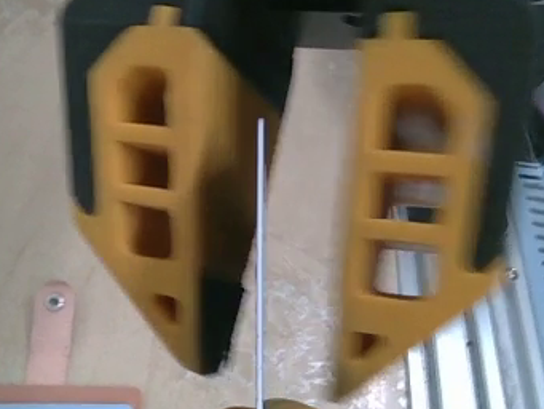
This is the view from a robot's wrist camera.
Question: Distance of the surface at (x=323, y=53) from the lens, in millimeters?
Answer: 514

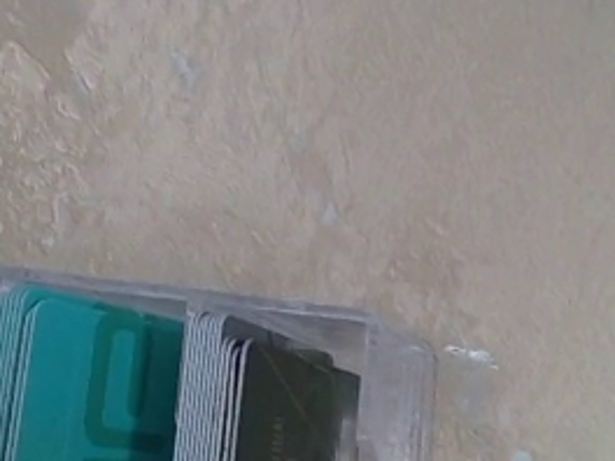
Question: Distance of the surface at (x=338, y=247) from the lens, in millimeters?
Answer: 219

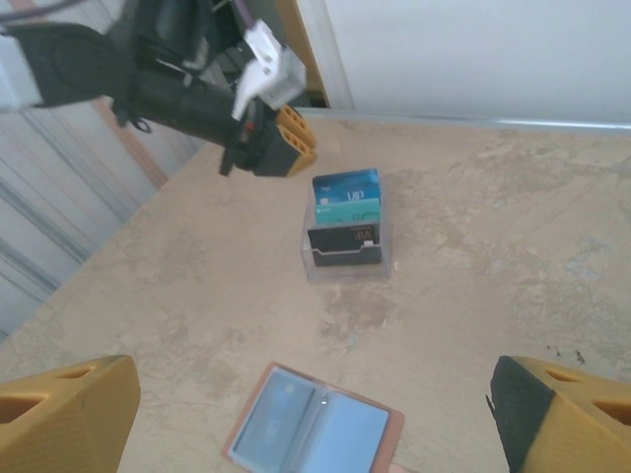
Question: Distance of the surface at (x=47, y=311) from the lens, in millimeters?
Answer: 644

